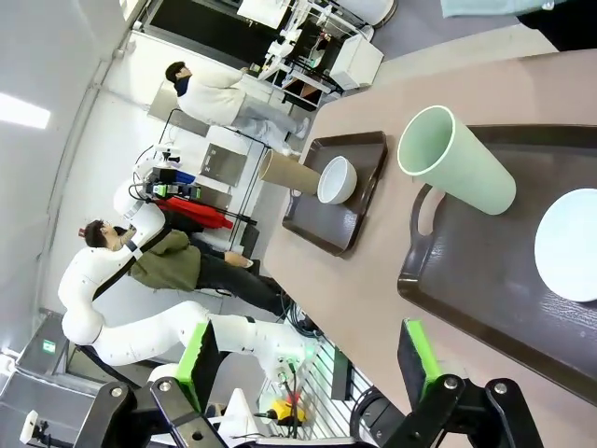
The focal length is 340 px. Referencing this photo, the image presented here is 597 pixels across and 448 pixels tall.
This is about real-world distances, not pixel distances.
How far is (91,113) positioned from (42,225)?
164.0 centimetres

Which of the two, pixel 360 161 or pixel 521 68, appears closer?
pixel 521 68

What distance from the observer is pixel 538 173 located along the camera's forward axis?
1.178 ft

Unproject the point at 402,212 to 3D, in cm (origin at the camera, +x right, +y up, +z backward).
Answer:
(17.9, 3.5, -59.2)

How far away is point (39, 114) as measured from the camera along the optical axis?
2.583 m

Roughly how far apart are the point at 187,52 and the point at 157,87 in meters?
0.653

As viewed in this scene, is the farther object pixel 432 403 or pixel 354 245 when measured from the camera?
pixel 354 245

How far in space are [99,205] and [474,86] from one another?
185.85 inches

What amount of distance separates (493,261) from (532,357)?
138mm

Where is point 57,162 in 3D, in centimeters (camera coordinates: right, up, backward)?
(-305.1, 85.4, -337.9)

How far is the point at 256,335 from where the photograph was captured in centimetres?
94.4

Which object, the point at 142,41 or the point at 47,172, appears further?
the point at 142,41

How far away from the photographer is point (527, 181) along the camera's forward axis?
0.373 metres

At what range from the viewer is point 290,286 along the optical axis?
0.904m

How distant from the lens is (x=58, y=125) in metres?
3.101

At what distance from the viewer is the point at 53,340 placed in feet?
11.296

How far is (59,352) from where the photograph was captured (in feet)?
11.020
